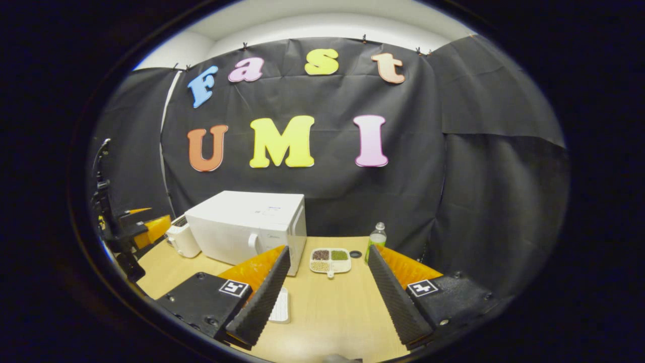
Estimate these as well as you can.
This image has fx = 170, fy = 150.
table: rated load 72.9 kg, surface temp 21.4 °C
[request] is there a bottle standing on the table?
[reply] Yes, there's a bottle near the right-hand gripper finger.
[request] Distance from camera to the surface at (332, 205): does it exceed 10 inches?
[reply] yes
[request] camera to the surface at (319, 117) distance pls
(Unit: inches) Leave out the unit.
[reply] 30.3
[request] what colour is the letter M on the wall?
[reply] The letter M is yellow.
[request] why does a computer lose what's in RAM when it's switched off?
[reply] RAM is volatile, so it needs power to hold its data.
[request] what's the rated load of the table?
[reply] 72.9 kg
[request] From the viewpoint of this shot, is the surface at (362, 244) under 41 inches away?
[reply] yes
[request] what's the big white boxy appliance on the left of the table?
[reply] a microwave
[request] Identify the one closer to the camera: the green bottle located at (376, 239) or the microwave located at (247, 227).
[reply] microwave
